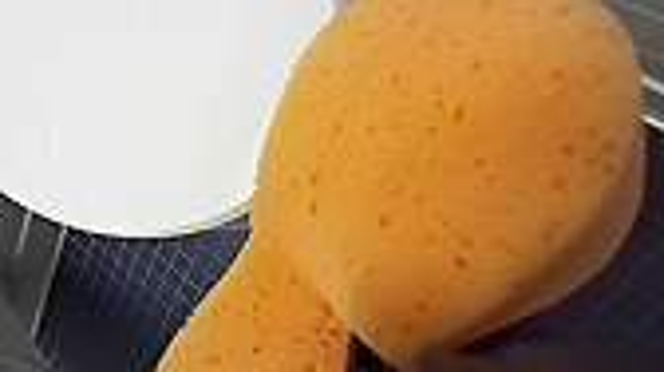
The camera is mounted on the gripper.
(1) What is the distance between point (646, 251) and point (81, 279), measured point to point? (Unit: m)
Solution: 1.295
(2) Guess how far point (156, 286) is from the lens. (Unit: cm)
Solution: 90.0
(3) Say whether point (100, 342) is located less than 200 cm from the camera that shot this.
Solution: Yes.
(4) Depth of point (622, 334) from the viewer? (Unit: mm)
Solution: 496
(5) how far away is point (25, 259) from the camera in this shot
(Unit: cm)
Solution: 96.1
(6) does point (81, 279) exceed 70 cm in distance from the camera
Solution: Yes.
